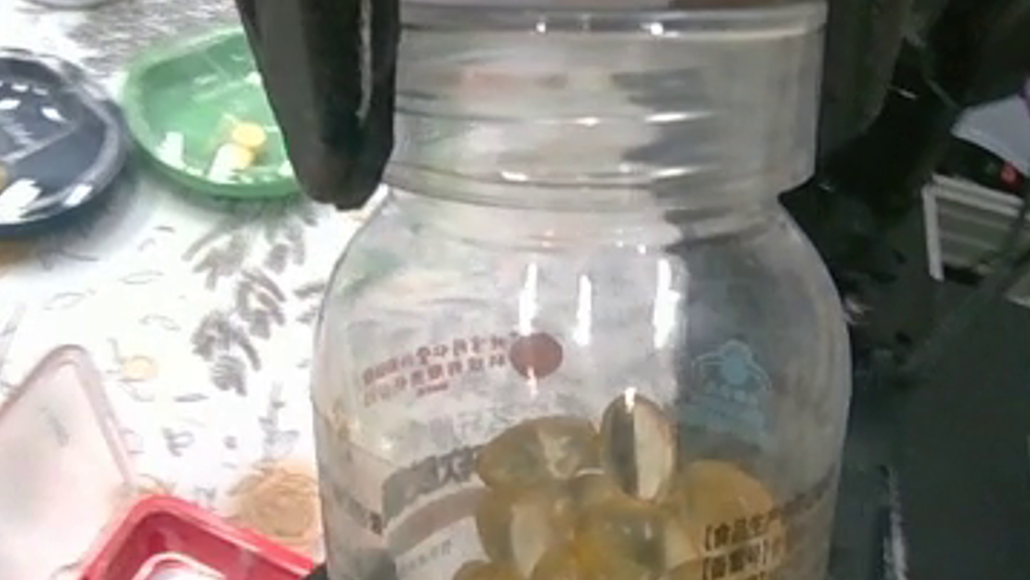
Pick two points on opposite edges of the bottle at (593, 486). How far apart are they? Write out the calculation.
True size ≈ 4.8 cm
Opposite edges: (322, 486), (833, 486)
Size in pixels = 833 - 322 = 511 px
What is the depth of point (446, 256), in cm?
9.2
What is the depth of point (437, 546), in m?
0.10
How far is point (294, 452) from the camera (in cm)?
33.3
